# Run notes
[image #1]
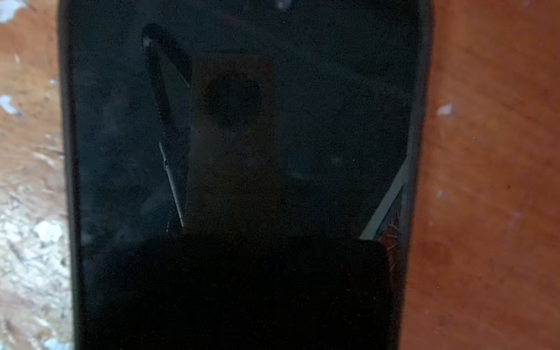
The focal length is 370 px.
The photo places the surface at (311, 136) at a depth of 8.4 cm.
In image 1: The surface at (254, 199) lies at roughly 8.4 cm from the camera.
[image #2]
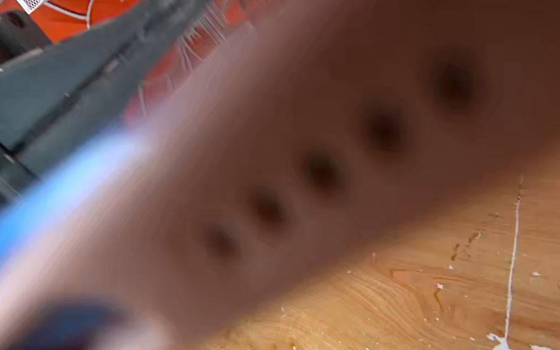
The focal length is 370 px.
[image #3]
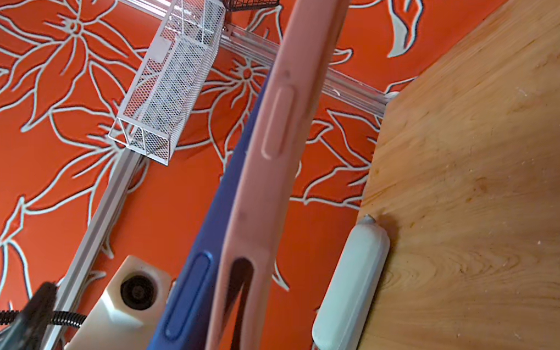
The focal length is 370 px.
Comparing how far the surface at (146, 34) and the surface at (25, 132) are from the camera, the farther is the surface at (146, 34).
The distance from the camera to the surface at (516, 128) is 40.4 cm.
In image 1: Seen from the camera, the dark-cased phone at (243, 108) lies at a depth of 8.1 cm.
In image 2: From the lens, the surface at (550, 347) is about 26.3 cm away.
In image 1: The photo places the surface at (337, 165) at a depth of 8.6 cm.
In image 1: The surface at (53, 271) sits 8.6 cm from the camera.
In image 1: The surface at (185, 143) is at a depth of 8.0 cm.
